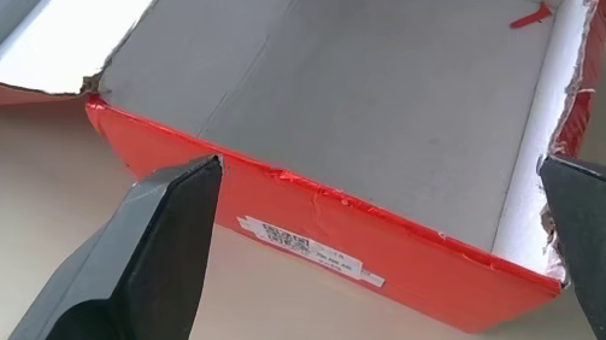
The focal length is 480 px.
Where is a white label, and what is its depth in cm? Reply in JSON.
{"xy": [304, 246], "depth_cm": 17.3}
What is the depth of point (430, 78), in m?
0.240
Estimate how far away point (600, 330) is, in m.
0.079
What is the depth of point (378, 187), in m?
0.211
